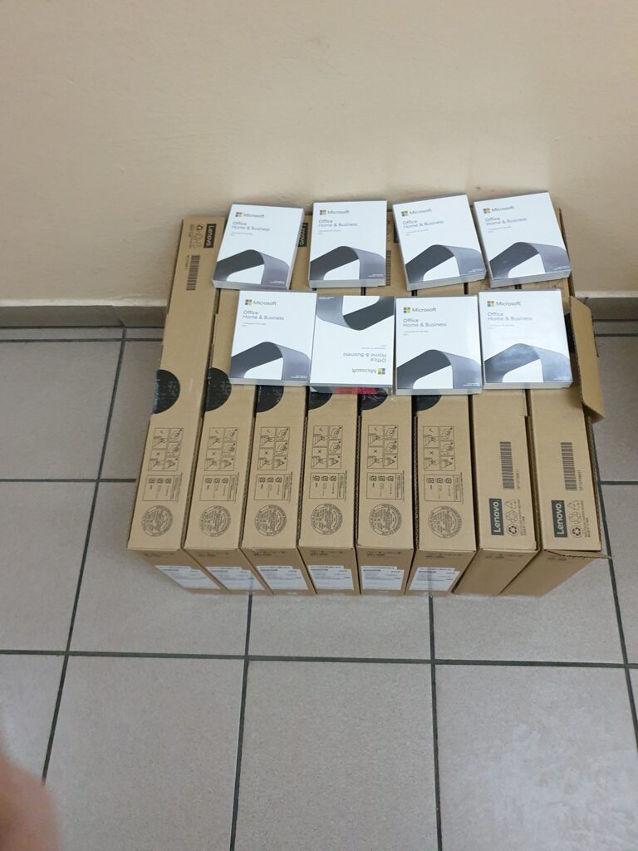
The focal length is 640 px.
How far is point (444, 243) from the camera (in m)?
0.948
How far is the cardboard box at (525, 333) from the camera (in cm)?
89.0
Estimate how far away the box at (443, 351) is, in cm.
89.7
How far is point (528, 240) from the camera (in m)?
0.955
